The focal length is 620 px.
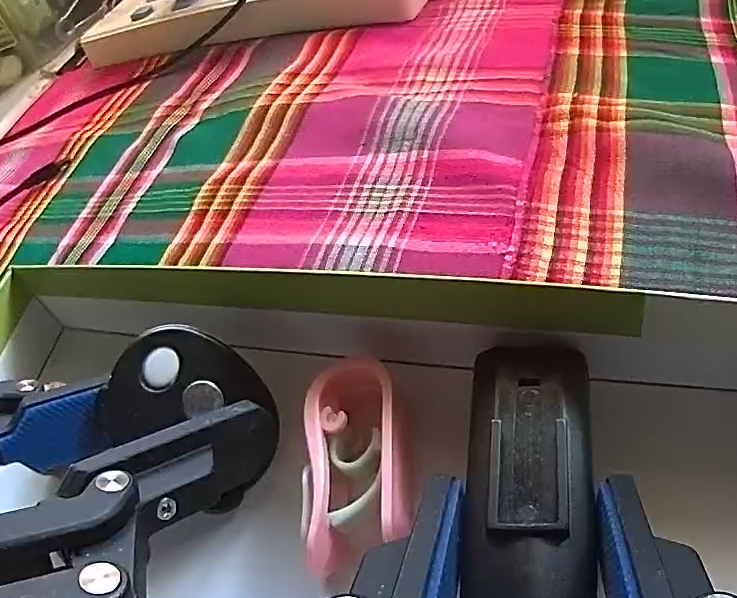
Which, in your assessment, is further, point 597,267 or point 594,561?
point 597,267

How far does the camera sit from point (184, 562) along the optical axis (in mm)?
147

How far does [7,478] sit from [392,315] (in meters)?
0.15

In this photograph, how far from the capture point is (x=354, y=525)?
12.8cm

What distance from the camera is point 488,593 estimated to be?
0.10 meters

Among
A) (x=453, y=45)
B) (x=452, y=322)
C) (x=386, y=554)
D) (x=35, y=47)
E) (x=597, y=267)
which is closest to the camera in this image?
(x=386, y=554)

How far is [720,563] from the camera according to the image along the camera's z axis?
10.5 cm

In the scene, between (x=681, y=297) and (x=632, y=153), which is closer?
(x=681, y=297)

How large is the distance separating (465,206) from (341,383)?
0.08m

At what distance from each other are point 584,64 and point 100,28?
0.34 metres

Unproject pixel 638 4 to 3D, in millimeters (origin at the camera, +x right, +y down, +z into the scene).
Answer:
(124, -149, 258)

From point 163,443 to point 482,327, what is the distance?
78mm

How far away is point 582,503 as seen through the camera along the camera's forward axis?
0.343ft

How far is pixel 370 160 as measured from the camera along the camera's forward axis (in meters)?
0.22

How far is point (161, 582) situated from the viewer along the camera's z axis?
0.14 meters

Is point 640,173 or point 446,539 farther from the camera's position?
point 640,173

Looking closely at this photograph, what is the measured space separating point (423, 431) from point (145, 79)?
30.5 centimetres

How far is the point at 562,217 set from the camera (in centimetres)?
18.0

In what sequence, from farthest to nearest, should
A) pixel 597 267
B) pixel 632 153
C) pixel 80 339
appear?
pixel 80 339
pixel 632 153
pixel 597 267

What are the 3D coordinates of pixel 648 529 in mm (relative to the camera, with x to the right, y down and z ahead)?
(45, 38, 89)

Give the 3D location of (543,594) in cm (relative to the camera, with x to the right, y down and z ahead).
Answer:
(2.9, 5.2, 9.6)

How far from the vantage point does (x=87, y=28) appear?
1.597 feet

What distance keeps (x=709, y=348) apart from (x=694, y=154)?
93 mm
